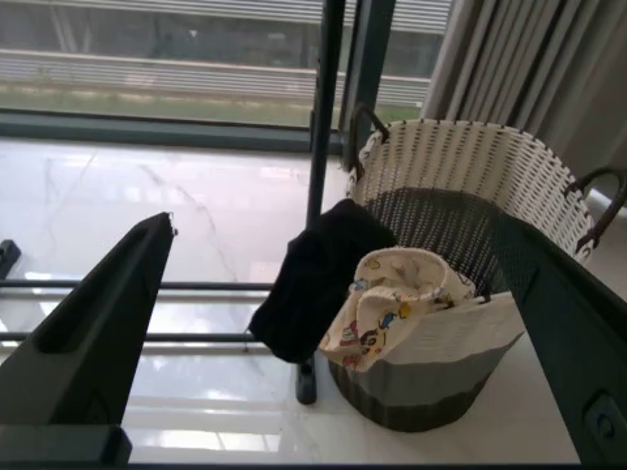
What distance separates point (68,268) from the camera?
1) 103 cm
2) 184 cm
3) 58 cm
1) 103 cm
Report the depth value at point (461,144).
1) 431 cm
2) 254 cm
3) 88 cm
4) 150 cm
3) 88 cm
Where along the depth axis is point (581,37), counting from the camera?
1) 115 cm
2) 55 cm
1) 115 cm
